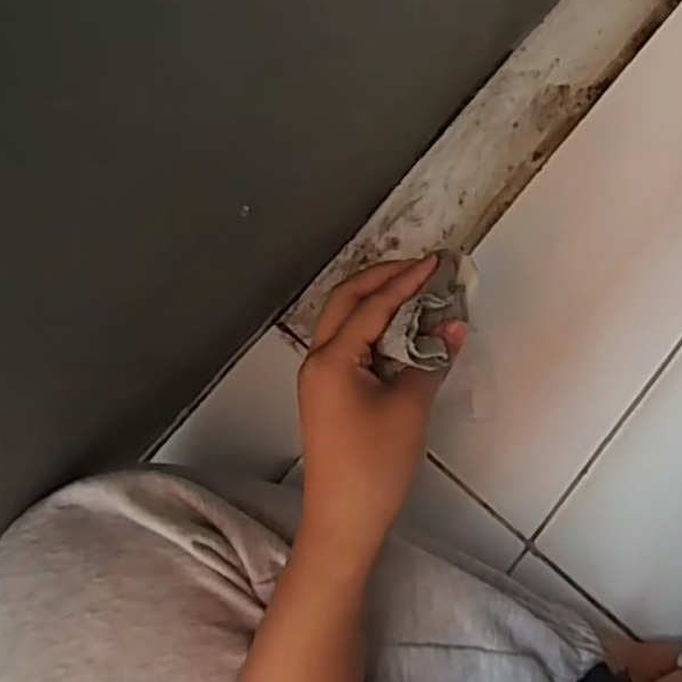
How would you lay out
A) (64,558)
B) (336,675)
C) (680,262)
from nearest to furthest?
1. (336,675)
2. (64,558)
3. (680,262)

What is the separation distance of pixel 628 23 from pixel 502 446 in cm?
33.8

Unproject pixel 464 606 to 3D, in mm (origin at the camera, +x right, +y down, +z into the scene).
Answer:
(66, 133, 390)

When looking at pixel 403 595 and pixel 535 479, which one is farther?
pixel 535 479

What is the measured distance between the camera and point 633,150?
18.95 inches

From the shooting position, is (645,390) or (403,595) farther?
(645,390)

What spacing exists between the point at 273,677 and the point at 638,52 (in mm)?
472

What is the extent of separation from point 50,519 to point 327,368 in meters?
0.164

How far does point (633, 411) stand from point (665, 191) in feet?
0.510

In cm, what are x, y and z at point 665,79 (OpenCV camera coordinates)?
(24.1, -19.3, 48.6)

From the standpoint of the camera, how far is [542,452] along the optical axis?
488 millimetres

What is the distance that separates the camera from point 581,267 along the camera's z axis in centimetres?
48.7

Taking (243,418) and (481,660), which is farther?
(243,418)

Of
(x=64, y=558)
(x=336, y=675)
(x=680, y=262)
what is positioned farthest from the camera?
(x=680, y=262)

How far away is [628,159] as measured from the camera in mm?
481

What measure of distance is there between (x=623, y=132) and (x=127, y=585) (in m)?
0.417

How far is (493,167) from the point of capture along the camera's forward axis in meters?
0.516

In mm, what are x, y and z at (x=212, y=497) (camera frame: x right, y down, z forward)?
(-62, 75, 380)

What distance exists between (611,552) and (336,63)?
363mm

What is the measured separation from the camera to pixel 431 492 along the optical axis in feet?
1.587

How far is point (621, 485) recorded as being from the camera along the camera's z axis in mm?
478

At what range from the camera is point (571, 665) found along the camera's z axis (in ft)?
1.309

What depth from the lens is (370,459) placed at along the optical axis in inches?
12.95
